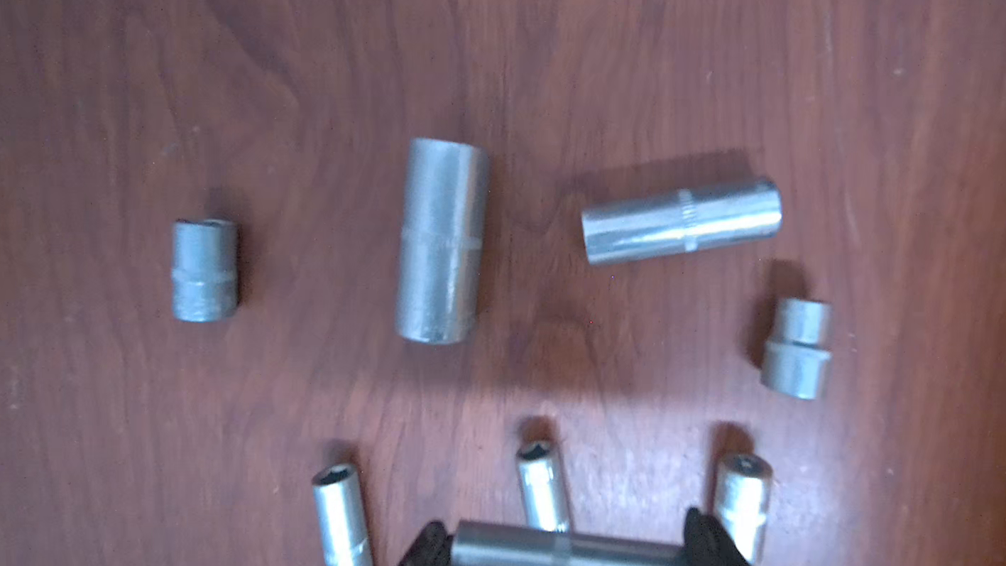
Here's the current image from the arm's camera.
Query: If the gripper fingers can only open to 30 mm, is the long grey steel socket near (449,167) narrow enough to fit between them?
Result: Yep.
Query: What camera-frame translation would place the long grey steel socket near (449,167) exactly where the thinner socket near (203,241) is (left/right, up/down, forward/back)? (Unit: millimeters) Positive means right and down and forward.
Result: (-66, 16, 11)
